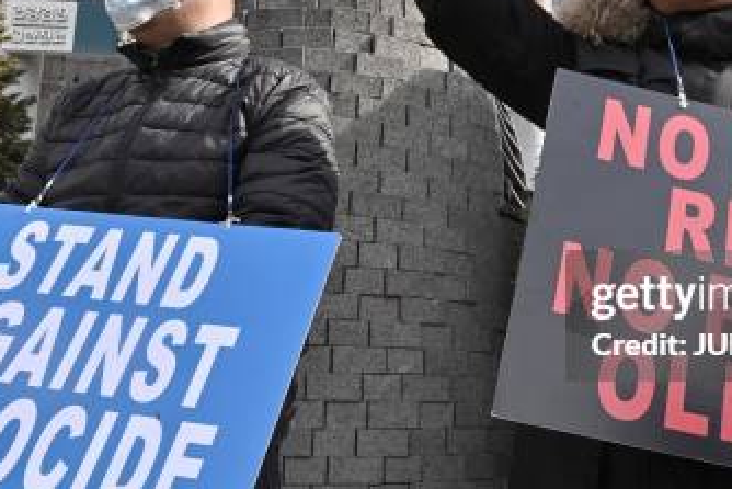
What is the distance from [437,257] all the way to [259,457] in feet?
5.96

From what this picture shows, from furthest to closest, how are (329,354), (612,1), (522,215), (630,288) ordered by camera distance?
(522,215), (329,354), (612,1), (630,288)

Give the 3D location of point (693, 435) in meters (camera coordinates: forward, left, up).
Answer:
(1.35, -0.51, -0.30)

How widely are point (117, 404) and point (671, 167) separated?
1.03 meters

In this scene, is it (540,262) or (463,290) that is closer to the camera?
(540,262)

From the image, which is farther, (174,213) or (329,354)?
(329,354)

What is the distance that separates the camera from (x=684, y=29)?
168cm

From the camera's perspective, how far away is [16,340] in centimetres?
165

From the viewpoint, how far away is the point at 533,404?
52.3 inches

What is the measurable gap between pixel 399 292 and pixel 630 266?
1.67m

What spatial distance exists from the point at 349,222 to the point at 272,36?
835 mm

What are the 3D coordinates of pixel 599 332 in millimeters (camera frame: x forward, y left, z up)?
(1390, -378, -141)

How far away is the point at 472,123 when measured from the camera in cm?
336

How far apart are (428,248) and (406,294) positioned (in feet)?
0.63

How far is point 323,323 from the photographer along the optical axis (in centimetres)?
297

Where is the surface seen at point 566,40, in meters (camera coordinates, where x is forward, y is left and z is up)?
(1.79, -0.43, 0.44)

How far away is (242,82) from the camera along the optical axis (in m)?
2.07

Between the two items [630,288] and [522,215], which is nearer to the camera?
[630,288]

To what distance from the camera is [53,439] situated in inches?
60.0

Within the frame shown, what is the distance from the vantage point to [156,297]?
161cm

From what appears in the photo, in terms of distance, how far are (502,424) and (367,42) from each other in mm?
1523

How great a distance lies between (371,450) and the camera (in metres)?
2.93

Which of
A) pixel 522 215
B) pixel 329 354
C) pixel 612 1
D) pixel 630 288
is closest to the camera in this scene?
pixel 630 288
